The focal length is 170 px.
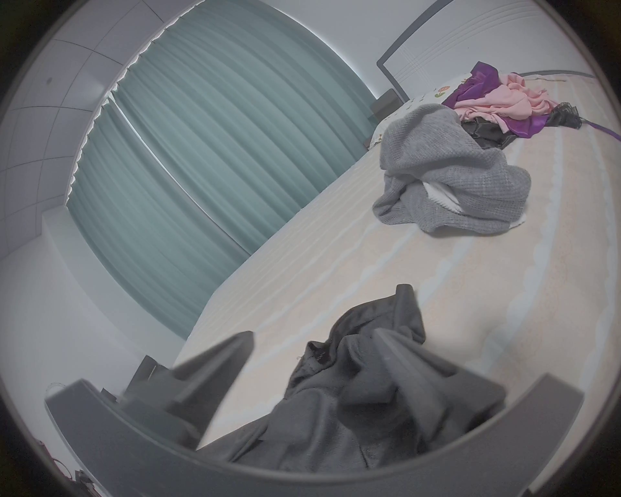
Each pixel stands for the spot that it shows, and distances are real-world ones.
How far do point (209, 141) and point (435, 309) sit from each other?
1572 mm

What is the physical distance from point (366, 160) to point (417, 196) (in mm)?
710

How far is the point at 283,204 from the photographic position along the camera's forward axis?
1.319 metres

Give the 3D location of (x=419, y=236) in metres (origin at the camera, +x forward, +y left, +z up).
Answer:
(0.184, -0.135, 0.015)

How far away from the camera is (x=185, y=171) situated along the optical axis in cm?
110.4

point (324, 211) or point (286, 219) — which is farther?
point (286, 219)

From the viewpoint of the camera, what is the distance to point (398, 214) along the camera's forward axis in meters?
0.233

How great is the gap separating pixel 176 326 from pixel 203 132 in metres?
2.202

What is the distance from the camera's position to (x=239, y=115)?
1.015 m

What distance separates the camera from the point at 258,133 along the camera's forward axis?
3.573 ft

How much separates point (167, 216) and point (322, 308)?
5.503 feet

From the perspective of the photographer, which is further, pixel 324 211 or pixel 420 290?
pixel 324 211

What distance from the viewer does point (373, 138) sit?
35.44 inches

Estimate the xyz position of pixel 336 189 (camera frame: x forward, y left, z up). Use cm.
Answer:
(71.5, -11.7, 26.1)

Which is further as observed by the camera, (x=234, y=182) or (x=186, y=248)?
(x=186, y=248)

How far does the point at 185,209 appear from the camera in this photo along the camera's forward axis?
1218 mm

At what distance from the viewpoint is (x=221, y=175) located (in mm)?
1168

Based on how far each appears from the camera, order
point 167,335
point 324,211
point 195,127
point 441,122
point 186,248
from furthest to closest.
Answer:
point 167,335 > point 186,248 > point 195,127 > point 324,211 > point 441,122

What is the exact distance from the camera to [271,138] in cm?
111.7

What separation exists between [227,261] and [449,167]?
1605 millimetres

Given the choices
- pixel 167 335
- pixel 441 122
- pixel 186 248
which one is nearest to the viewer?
pixel 441 122

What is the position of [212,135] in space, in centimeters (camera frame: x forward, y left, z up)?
(103.6, 76.6, 88.6)

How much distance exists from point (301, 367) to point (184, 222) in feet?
5.273
